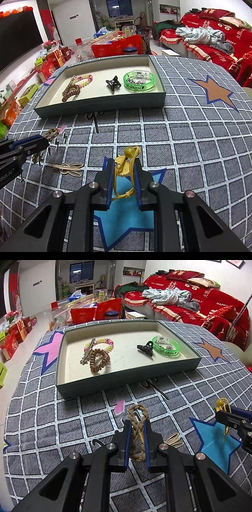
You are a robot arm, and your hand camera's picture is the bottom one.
**Question:** Say the depth of the shallow green-walled tray located at (x=128, y=376). A rough figure will do. Say it as you would aloud.
**Answer:** seven inches

**Question:** Checking: how far is the silver clip located at (x=88, y=351) from my camera right now? A rough figure will do. Say it as you would aloud.
**Answer:** nine inches

**Question:** Give me the range from the camera to the spot at (x=186, y=430). A rough figure will do. Say it as you would aloud.
**Answer:** six inches

**Question:** How far off is the silver clip located at (x=88, y=351) from the shallow green-walled tray located at (x=128, y=376)? A rough figure will do. Say it as you would aloud.
**Answer:** four inches

**Question:** how far is it the spot at (x=176, y=343) to the spot at (x=186, y=430)
A rough figure will do. Say it as you would aloud.
**Answer:** nine inches

